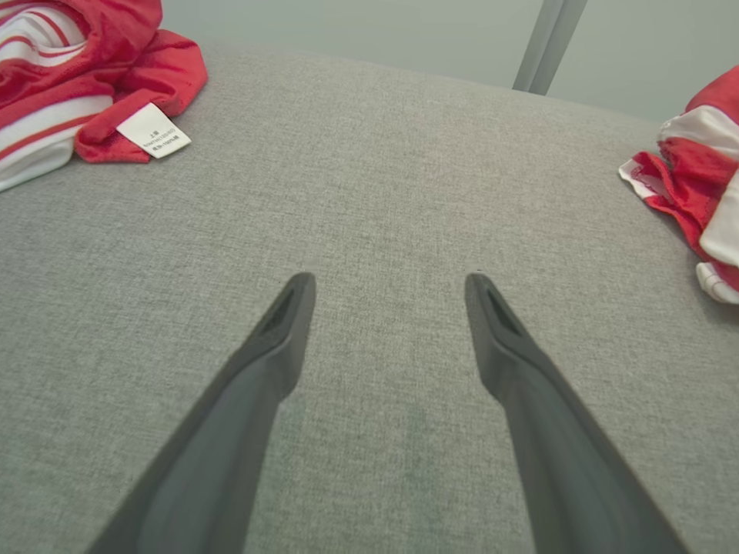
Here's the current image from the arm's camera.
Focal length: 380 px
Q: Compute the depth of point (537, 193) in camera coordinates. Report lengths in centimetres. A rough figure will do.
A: 23 cm
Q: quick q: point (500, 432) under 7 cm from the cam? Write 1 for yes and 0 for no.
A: 0
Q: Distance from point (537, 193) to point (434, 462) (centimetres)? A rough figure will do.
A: 17 cm
